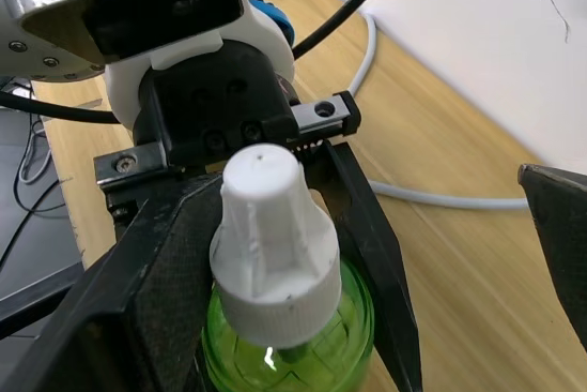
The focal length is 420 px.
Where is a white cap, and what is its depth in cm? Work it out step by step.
Position in the image: (274, 253)
Edge pixels: (211, 250), (337, 242)
Apparent span = sqrt((337 - 211)^2 + (250 - 242)^2) = 126 px
Actual span ≈ 2.4 cm
Distance = focal length * actual span / apparent span = 420 * 2.4 / 126 = 8.0 cm
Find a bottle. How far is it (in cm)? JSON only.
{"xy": [289, 331], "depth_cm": 7.9}
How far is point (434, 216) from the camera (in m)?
0.280
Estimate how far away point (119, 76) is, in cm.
13.1
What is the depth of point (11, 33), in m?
0.124
